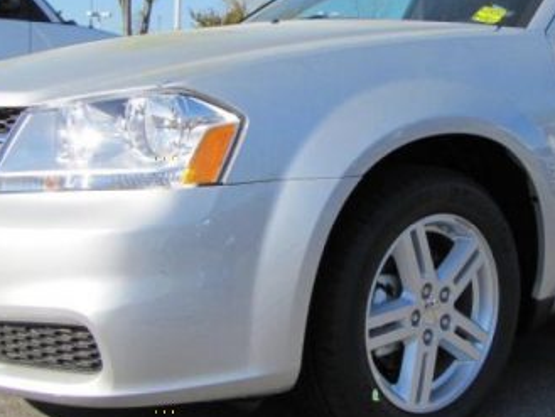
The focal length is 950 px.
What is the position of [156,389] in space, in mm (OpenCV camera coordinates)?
(-272, 407, 2165)

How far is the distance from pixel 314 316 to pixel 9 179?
2.59 feet

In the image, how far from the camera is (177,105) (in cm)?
221

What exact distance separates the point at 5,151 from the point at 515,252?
1418 millimetres

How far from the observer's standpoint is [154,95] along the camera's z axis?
2230mm

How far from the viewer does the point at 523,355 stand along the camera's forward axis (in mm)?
3427

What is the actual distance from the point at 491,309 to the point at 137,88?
119 cm

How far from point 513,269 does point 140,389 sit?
1.16 metres

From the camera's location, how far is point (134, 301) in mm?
2111

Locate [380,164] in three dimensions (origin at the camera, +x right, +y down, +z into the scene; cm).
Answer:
(27, -12, 250)

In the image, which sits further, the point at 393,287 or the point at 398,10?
the point at 398,10

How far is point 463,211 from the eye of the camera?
259cm

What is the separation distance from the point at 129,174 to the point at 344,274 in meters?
0.57

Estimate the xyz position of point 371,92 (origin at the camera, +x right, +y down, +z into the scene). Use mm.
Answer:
(240, -296, 2410)

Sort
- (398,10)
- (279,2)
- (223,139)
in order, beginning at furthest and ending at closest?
(279,2) > (398,10) > (223,139)

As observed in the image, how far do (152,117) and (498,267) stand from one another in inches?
43.3

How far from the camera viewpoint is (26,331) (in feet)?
7.39

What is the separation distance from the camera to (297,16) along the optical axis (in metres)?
3.62

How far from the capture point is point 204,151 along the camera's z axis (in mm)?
2164

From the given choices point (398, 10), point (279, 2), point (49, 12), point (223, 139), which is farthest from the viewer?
point (49, 12)

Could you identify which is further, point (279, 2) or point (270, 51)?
point (279, 2)

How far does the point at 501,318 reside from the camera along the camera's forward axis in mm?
2706

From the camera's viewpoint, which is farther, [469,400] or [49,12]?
[49,12]
